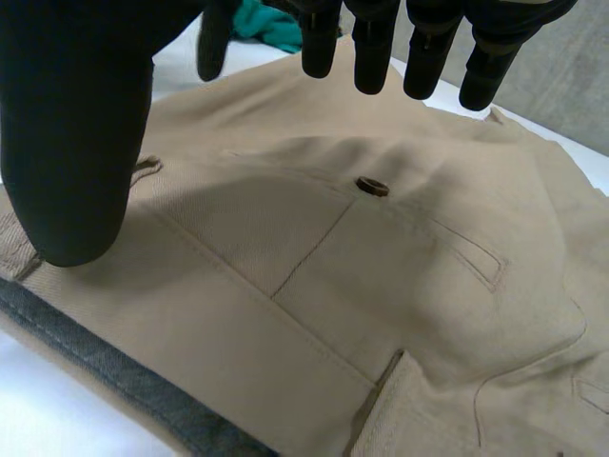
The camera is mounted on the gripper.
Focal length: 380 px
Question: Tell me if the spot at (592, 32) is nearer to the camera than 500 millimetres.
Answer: Nope.

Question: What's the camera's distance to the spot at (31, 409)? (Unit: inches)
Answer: 6.7 inches.

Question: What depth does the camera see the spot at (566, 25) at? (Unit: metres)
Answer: 0.611 metres.

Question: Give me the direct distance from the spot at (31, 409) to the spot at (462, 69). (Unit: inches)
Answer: 32.4 inches.

